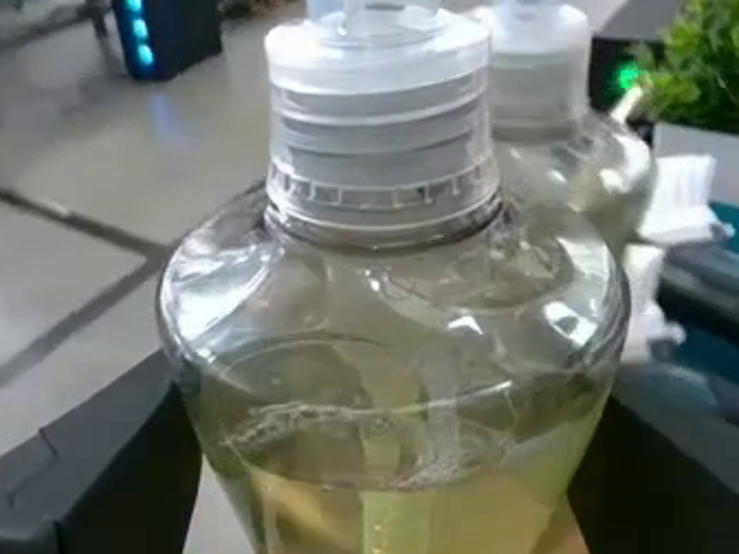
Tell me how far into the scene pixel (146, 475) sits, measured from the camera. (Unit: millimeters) It's about 76 mm away.
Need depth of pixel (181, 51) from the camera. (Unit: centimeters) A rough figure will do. 339 cm, roughly.
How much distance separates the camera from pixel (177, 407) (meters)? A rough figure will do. Somewhere near 0.09 m.
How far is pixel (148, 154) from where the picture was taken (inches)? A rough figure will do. Around 108 in.
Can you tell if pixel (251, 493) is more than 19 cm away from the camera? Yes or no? no
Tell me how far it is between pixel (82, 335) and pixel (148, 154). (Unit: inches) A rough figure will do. Somewhere around 43 in.
